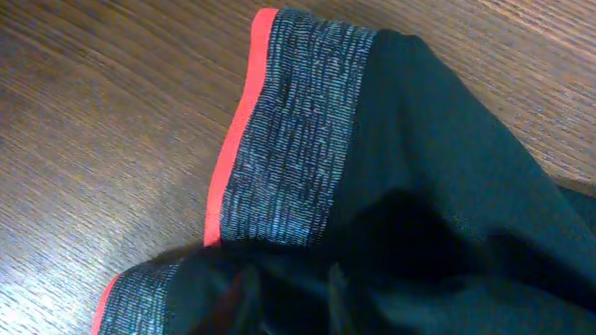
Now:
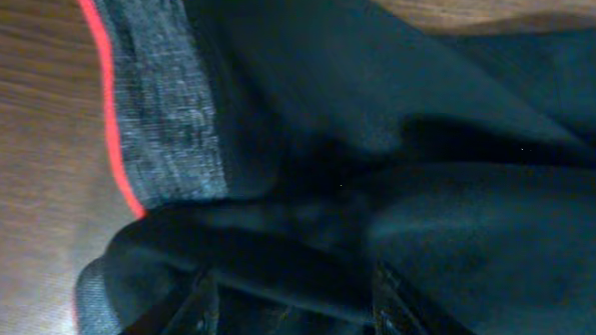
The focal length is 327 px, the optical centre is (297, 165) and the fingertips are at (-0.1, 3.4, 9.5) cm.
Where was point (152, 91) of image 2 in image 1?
[288, 138]
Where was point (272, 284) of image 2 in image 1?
out of view
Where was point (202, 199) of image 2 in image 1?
[285, 249]
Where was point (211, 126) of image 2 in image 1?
[332, 190]
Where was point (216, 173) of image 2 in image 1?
[316, 233]
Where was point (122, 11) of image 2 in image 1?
[293, 62]
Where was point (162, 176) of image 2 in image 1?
[261, 216]
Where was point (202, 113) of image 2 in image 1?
[329, 175]
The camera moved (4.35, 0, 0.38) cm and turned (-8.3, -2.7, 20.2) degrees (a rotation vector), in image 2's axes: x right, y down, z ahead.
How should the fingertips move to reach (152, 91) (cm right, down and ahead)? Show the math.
In image 1: (288, 138)
Lens distortion: small
Without the rotation = (288, 138) rotated by (8.3, 2.7, -20.2) degrees = (286, 93)
Parallax in x = 286 - 152 = 134 px
Pixels from centre = 286 - 297 = -11 px
Depth = (focal length × move right - pixels from centre × move ahead) / parallax = (327 × 4.35 - (-11) × 0.38) / 134 = (1422.45 - (-4.18)) / 134 = 1426.63 / 134 = 10.6 cm
Right of the camera = (x - centre x) × depth / focal length = (152 - 297) × 10.6 / 327 = -4.7 cm
Down from the camera = (y - centre y) × depth / focal length = (91 - 165) × 10.6 / 327 = -2.4 cm
From the fingertips = (right, down, depth) - fingertips = (-4.7, -2.4, 10.6) - (-0.1, 3.4, 9.5) = (-4.6, -5.8, 1.1) cm
Between the fingers? no
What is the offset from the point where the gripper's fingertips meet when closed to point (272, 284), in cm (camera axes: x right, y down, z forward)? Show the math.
In image 1: out of view, so can't triangulate
Depth ≈ 11.6 cm
Right of the camera = (x - centre x) × depth / focal length = (272 - 297) × 11.6 / 327 = -0.9 cm
Down from the camera = (y - centre y) × depth / focal length = (284 - 165) × 11.6 / 327 = 4.2 cm
From the fingertips = (right, down, depth) - fingertips = (-0.9, 4.2, 11.6) - (-0.1, 3.4, 9.5) = (-0.8, 0.8, 2.1) cm
Between the fingers? maybe
